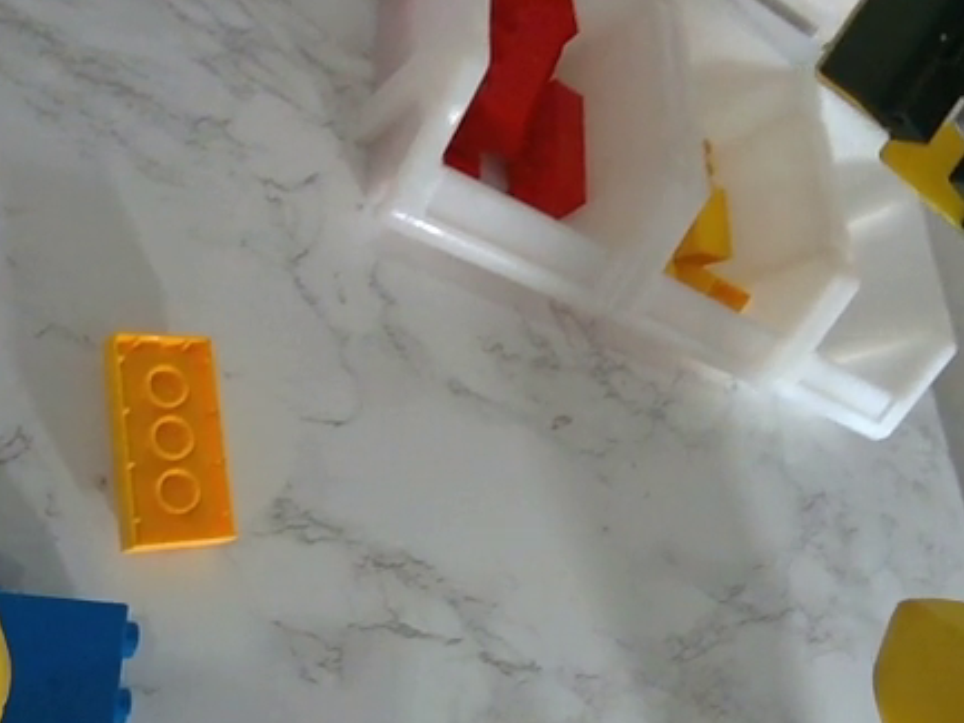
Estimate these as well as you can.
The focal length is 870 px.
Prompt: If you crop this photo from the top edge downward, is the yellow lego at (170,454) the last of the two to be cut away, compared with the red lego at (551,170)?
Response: yes

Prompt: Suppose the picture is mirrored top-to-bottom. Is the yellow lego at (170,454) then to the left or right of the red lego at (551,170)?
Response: left

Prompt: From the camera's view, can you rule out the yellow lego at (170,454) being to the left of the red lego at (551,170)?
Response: no

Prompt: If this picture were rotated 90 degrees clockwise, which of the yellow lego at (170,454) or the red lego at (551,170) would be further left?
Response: the yellow lego

